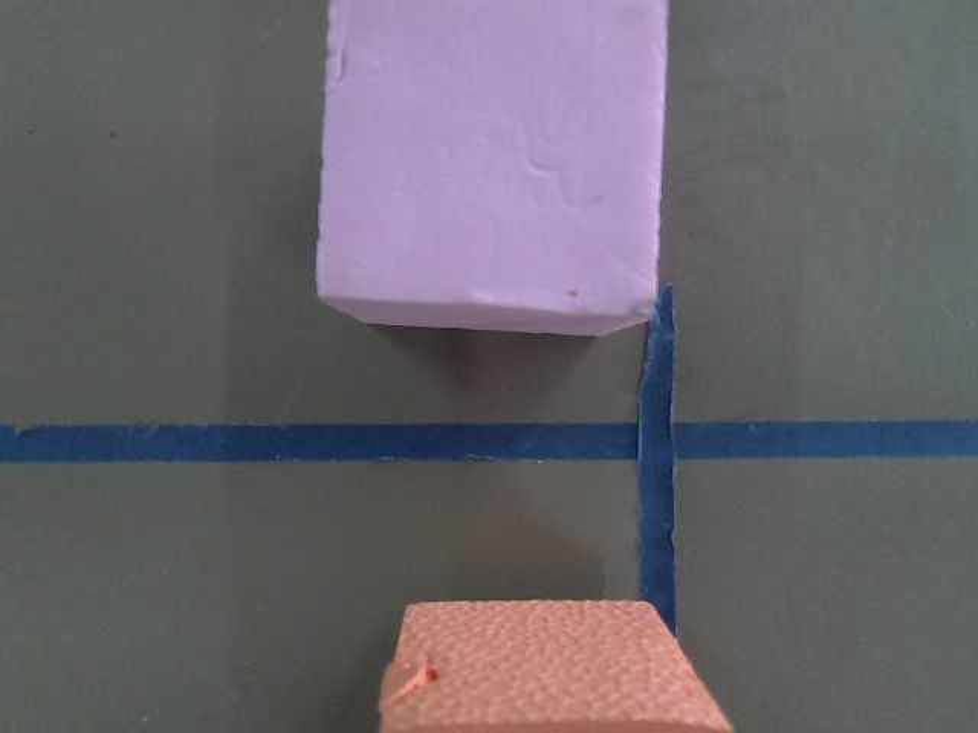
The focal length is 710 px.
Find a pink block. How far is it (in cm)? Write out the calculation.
Pixel: (494, 130)
Endpoints: (323, 155), (659, 168)
Apparent size = √((659 - 323)² + (168 - 155)²) = 336 px
Physical size ≈ 6.1 cm
Distance from the camera = focal length × physical size / apparent size = 710 × 6.1 / 336 = 12.9 cm
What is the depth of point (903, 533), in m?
0.189
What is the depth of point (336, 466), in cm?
18.5
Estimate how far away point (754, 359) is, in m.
0.188
